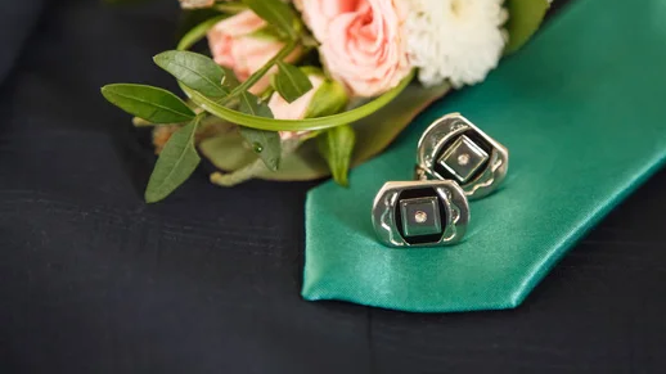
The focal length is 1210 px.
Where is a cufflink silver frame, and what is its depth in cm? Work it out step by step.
Position in the image: (421, 213)
Opposite edges: (372, 215), (468, 212)
Size in pixels = sqrt((468 - 372)**2 + (215 - 212)**2) = 96 px
Real size ~ 1.8 cm
Depth = focal length * real size / size in pixels = 1210 * 1.8 / 96 = 22.7 cm
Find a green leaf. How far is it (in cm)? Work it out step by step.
Position in the image: (307, 151)
Opposite edges: (212, 176), (449, 89)
Size in pixels = sqrt((449 - 212)**2 + (176 - 89)**2) = 252 px
Real size ~ 5.2 cm
Depth = focal length * real size / size in pixels = 1210 * 5.2 / 252 = 25.0 cm
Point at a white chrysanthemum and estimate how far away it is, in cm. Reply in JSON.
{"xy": [451, 9], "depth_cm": 23.9}
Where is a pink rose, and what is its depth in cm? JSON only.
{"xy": [356, 19], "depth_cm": 23.4}
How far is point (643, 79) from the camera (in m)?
0.267
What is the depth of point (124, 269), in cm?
23.7
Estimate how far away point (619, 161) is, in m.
0.248
